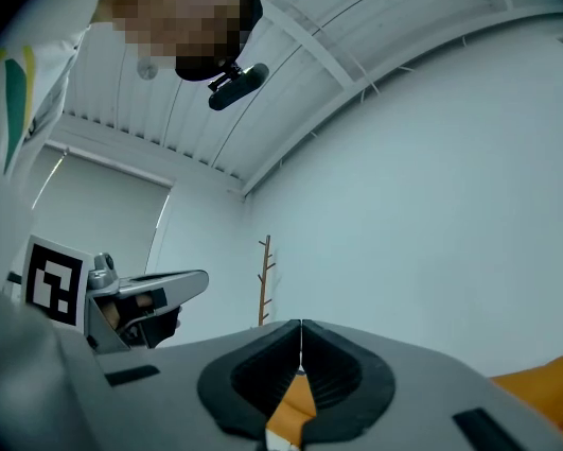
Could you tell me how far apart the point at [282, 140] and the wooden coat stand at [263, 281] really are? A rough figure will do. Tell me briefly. Somewhere around 60 in.
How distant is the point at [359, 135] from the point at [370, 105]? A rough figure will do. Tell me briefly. It's about 13 in.
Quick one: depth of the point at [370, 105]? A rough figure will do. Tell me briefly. Around 42 in.
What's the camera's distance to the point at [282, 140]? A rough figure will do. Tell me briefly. Approximately 69 in.
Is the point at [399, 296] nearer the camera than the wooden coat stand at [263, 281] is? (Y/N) Y
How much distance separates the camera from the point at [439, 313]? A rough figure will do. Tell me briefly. It's 17 in away.
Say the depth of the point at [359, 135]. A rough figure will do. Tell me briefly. Approximately 43 in.
